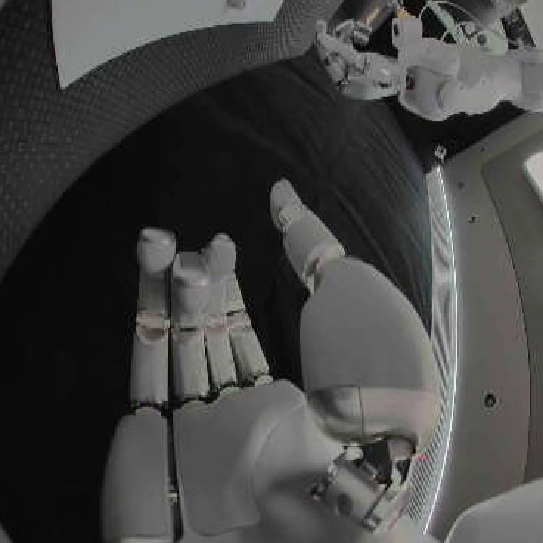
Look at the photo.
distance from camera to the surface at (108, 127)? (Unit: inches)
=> 7.0 inches.
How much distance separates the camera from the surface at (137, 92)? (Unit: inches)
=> 7.3 inches.
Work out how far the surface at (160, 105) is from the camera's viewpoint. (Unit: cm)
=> 24.4 centimeters.
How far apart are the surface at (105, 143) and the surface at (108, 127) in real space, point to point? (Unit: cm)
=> 2.0 centimeters.
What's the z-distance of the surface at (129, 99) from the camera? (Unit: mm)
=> 180 millimeters.
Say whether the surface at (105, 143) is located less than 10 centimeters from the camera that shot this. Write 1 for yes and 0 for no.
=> 0
